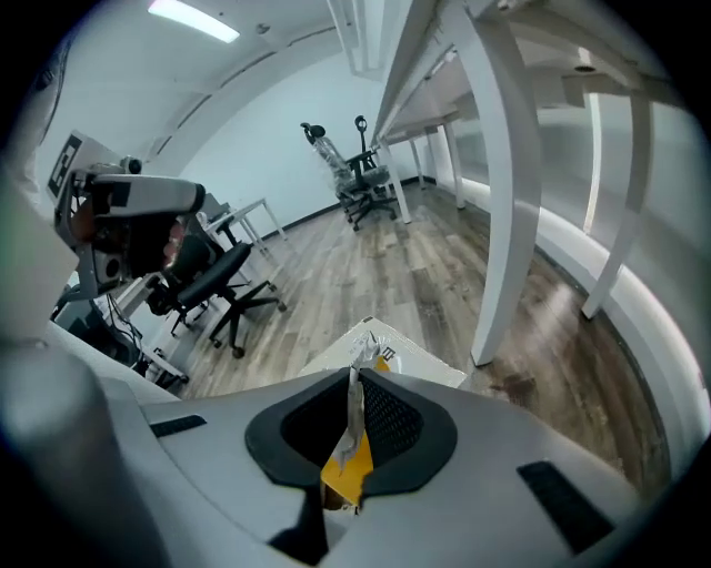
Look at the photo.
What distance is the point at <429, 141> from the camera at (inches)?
60.0 inches.
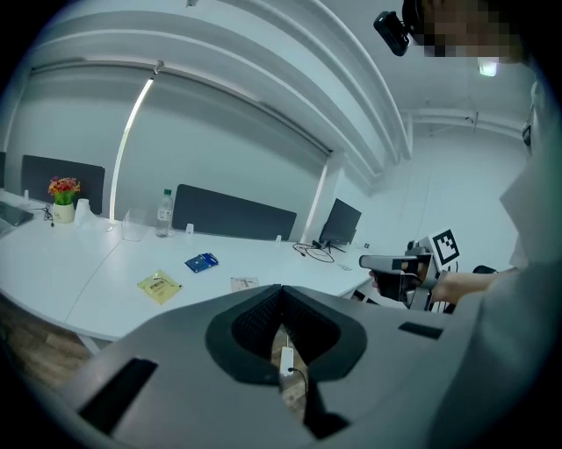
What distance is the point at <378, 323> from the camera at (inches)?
1.7 inches.
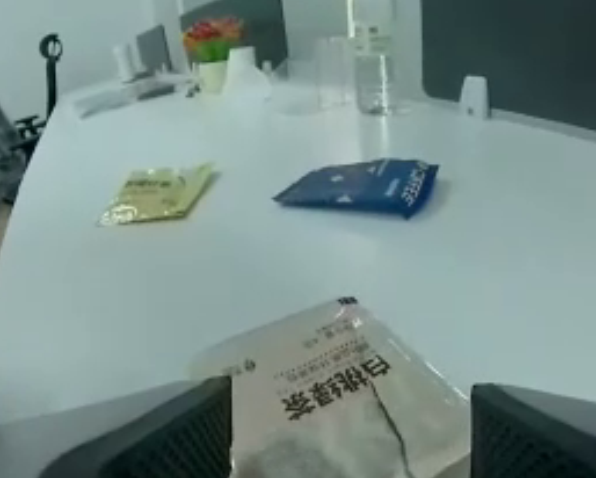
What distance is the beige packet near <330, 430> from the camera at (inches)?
4.9 inches.
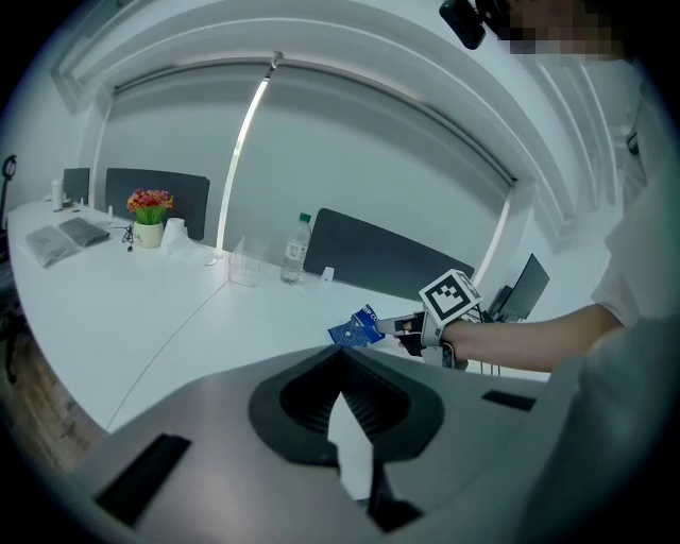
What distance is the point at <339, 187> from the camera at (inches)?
29.5 inches.
